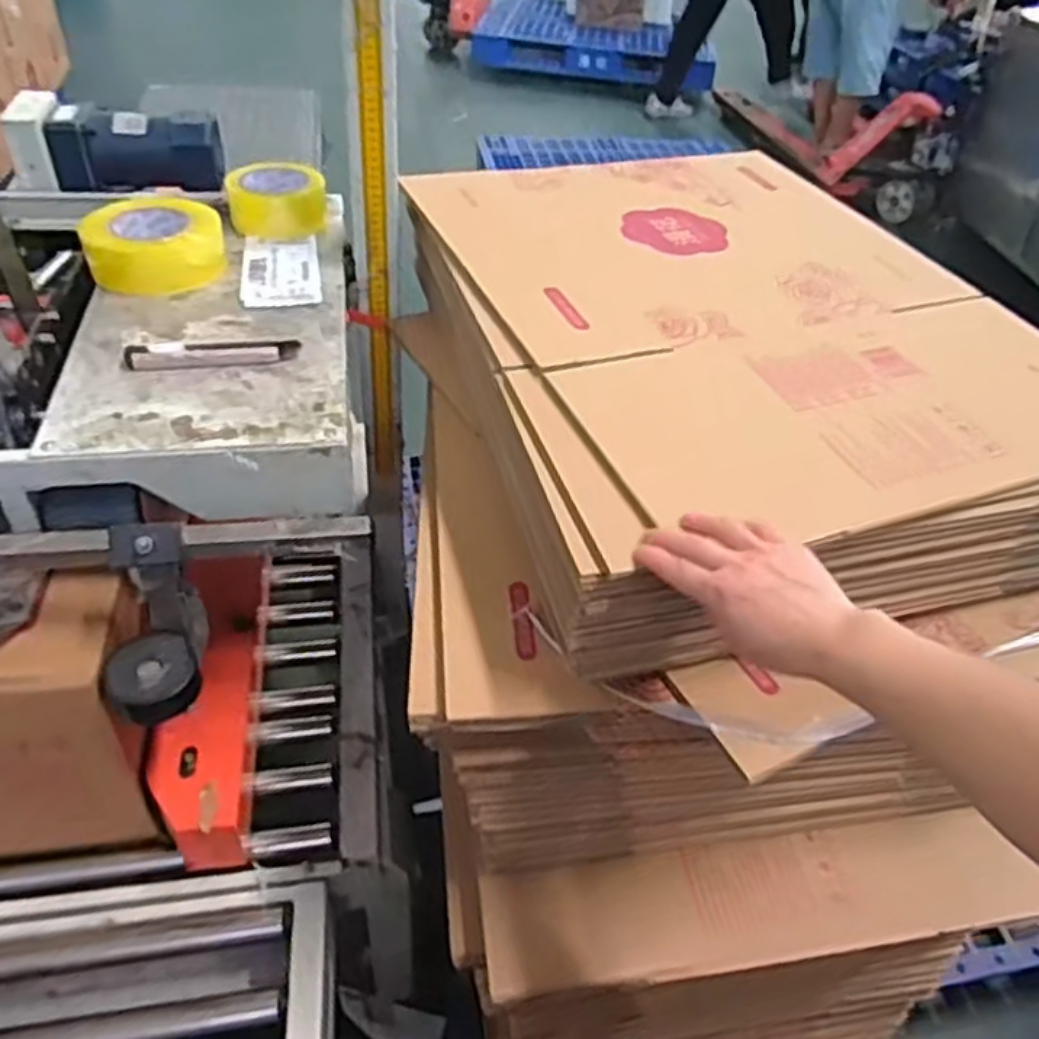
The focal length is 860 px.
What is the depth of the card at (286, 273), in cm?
97.6
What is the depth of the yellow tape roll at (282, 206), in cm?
105.4
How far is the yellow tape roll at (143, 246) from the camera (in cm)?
94.7
